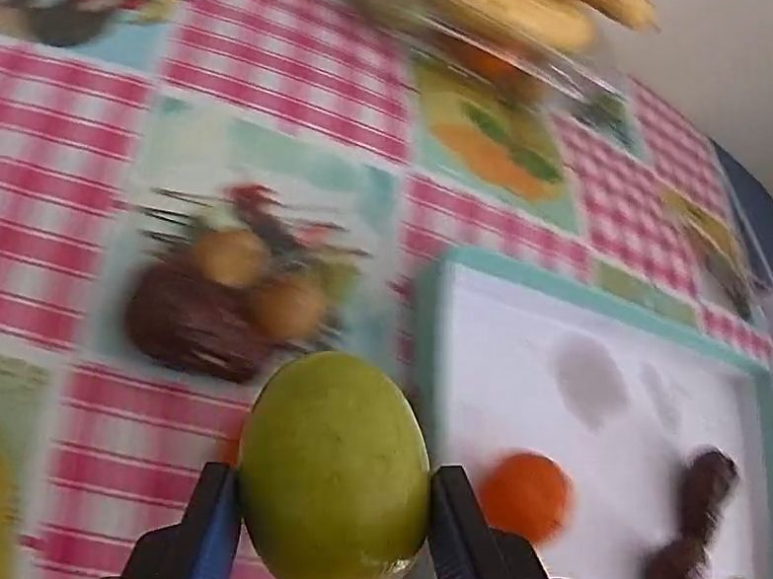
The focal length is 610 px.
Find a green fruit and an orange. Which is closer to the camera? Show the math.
Green fruit: pixel (335, 472), depth ≈ 10.7 cm
Orange: pixel (526, 495), depth ≈ 20.8 cm
Compare the depths: 10.7 < 20.8
Answer: green fruit
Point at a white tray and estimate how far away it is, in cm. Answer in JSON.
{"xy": [526, 357], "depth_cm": 27.5}
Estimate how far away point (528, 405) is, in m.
0.27
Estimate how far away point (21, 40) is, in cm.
21.8
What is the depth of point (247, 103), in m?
0.26
